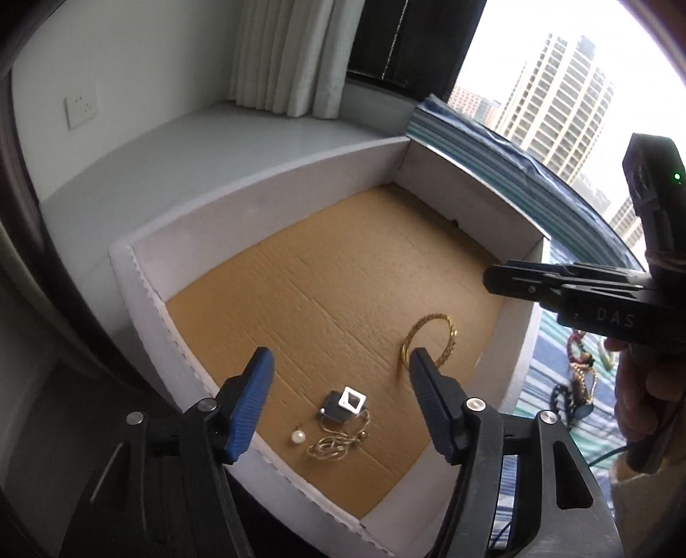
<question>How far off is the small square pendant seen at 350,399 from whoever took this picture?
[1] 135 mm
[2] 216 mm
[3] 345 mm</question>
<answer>2</answer>
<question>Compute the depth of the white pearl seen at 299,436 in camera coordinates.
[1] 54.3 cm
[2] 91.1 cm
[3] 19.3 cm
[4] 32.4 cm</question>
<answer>3</answer>
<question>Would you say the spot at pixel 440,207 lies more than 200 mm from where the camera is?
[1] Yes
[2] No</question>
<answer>1</answer>
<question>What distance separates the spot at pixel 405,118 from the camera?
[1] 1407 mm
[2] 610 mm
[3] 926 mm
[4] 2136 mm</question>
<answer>2</answer>
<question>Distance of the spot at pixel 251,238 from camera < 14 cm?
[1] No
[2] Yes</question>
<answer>1</answer>
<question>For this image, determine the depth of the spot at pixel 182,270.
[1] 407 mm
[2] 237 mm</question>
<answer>2</answer>
